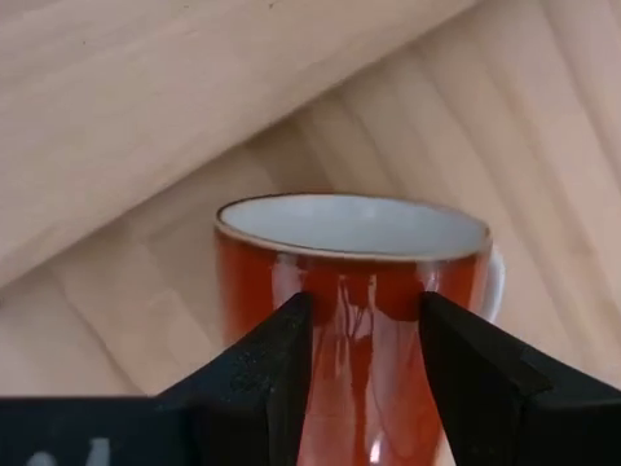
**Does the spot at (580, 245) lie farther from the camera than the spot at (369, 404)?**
Yes.

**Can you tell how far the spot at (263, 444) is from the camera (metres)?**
0.057 m.

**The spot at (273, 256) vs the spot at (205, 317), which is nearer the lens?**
The spot at (273, 256).

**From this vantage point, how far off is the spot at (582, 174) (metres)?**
0.202 m.

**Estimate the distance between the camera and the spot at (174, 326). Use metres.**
0.212 m.

